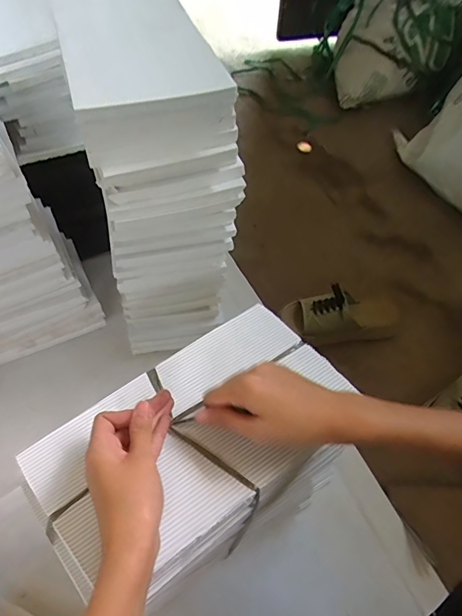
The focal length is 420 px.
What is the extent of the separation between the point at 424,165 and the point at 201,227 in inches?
34.03

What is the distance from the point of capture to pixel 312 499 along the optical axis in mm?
573

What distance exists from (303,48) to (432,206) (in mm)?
841

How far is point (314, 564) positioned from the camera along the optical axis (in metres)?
0.530

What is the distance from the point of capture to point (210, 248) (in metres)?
0.584

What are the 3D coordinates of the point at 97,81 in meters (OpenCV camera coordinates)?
(-0.132, -0.212, 0.442)

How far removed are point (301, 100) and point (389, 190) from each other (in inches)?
20.09

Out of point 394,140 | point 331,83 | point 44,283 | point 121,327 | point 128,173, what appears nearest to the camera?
point 128,173

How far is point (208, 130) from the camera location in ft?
1.516

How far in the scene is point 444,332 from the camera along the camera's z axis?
87.9cm

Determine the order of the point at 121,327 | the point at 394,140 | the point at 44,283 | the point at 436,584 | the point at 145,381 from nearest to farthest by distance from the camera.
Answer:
1. the point at 145,381
2. the point at 436,584
3. the point at 44,283
4. the point at 121,327
5. the point at 394,140

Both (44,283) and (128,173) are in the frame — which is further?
(44,283)

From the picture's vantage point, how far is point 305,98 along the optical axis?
150.6 centimetres

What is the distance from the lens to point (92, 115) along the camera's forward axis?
16.12 inches

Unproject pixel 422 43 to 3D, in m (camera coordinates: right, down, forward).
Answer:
(0.529, -0.718, 1.374)

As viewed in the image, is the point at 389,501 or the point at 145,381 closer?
the point at 145,381

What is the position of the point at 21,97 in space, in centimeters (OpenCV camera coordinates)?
(-31.2, -30.0, 66.1)

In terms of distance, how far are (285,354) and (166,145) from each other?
24.6cm

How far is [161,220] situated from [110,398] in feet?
0.772

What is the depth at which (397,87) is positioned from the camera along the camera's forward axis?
137.3 cm

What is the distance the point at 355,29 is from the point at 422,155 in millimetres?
541

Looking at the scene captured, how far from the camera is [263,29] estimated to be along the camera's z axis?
1671mm

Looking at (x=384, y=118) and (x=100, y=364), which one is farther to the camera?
(x=384, y=118)
